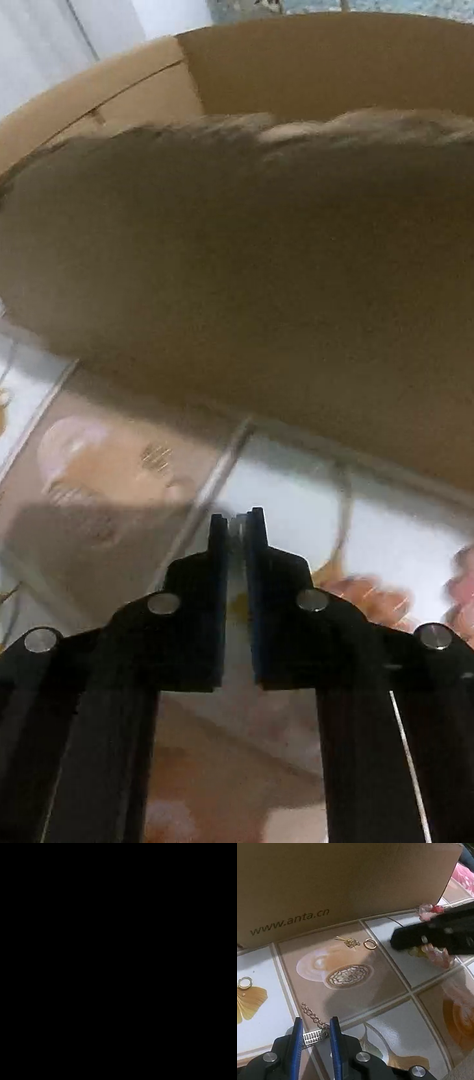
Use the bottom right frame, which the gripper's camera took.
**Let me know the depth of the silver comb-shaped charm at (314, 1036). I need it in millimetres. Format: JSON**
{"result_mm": 118}

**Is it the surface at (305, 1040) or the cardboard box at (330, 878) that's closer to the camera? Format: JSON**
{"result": "surface at (305, 1040)"}

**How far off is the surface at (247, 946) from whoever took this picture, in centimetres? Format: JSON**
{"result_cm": 14.7}

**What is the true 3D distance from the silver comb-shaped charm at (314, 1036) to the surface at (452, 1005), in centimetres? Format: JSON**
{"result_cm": 13.2}

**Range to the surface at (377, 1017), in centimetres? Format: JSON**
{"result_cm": 13.7}

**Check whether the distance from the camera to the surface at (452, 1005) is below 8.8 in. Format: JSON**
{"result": true}

